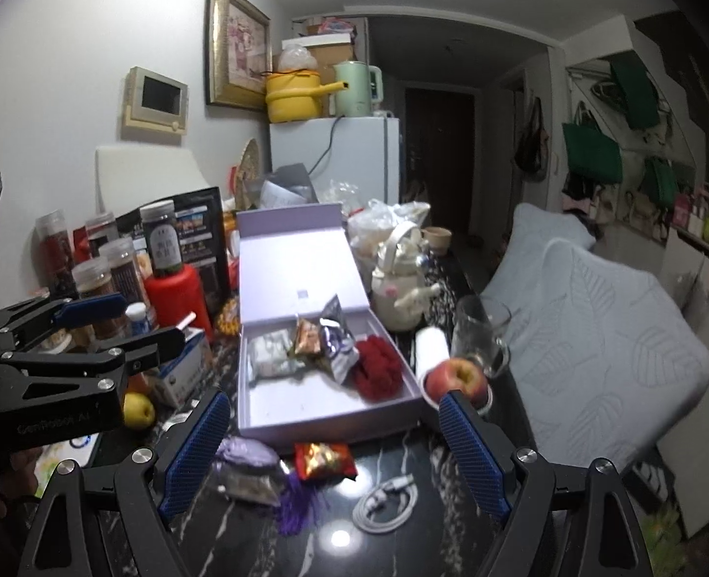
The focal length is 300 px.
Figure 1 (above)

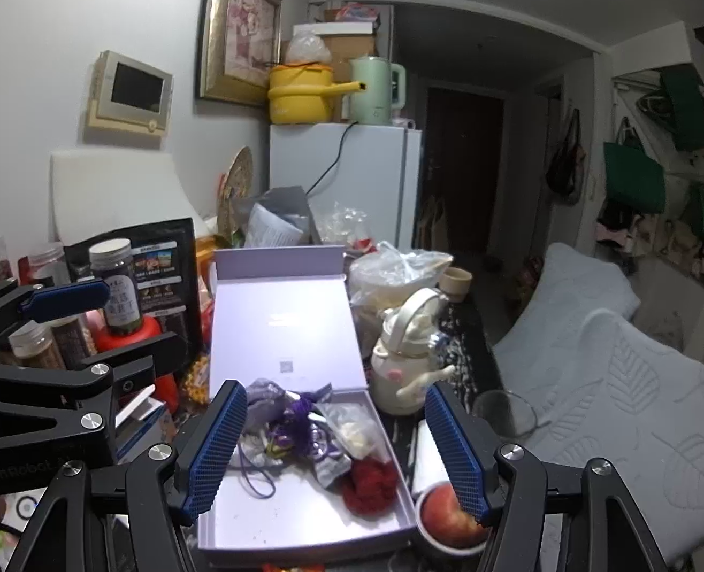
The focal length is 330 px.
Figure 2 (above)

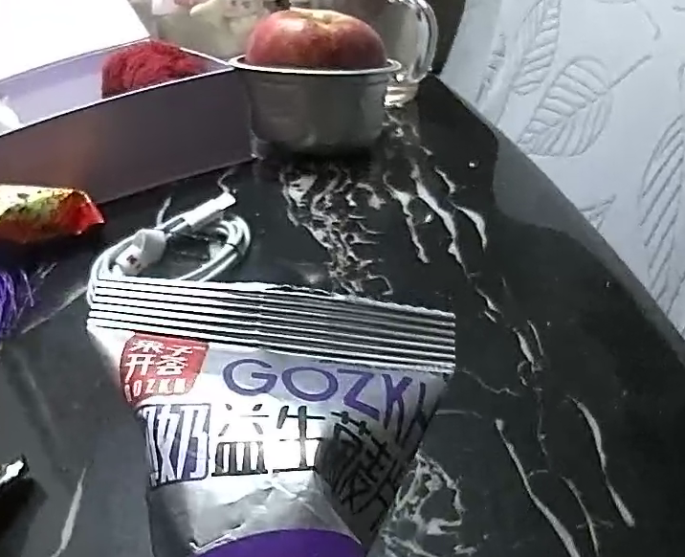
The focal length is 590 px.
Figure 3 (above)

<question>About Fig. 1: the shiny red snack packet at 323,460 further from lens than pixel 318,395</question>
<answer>no</answer>
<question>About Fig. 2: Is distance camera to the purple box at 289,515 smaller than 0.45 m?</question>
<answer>yes</answer>
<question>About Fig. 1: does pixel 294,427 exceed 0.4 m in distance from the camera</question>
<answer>no</answer>
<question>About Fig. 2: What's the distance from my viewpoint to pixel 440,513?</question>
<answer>0.254 m</answer>
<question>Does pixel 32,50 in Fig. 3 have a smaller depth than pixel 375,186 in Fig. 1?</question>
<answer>yes</answer>
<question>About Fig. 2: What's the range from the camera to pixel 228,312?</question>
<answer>0.496 m</answer>
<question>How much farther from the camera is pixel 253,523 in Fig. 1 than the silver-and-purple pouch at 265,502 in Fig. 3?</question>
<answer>0.158 m</answer>
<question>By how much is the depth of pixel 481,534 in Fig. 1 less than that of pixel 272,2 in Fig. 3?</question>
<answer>0.286 m</answer>
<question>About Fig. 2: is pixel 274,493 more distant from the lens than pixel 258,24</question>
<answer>no</answer>
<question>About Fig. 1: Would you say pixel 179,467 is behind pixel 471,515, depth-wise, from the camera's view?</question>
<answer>no</answer>
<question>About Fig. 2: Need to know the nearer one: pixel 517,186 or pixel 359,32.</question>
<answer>pixel 359,32</answer>
